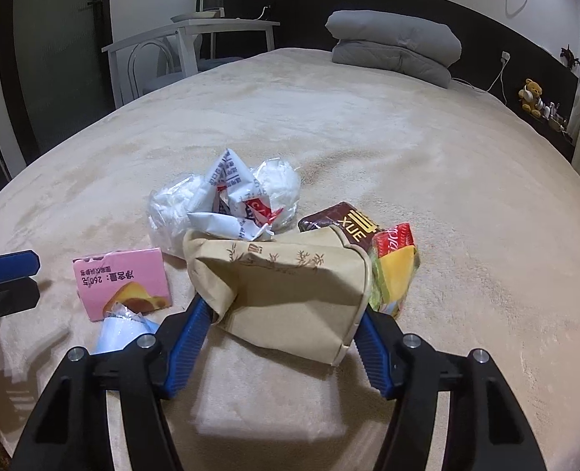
[request] Ranking the printed white wrapper seen at <234, 202> and the spot at <330, 76> by distance from the camera, which comes out farther?
[reply] spot at <330, 76>
[request] which one is more distant the crumpled white plastic bag seen at <280, 185> or the beige bed cover seen at <426, 160>
[reply] beige bed cover
[request] Let me know the depth of the red-and-yellow packet seen at <397, 269>. Report lengths in inches. Leave out the unit.
[reply] 5.4
[request] In this picture, how far from the camera is the pink carton seen at <122, 281>? Report lengths in inches. Leave out the unit.
[reply] 4.9
[request] Depth estimate for the brown snack packet seen at <347, 223>, please. Report lengths in inches. Leave out the unit.
[reply] 6.9
[request] In terms of depth, which comes first from the camera: the brown paper bag seen at <280, 289> or the spot at <131, 220>?
[reply] brown paper bag seen at <280, 289>
[request] Which object lies further away from the lens, the spot at <265, 438> or the spot at <282, 370>?
[reply] spot at <282, 370>
[request] Estimate the extra distance from the camera to the spot at <206, 54> compared with the spot at <396, 246>. Report lengths in inches. Leave out the unit.
[reply] 55.1
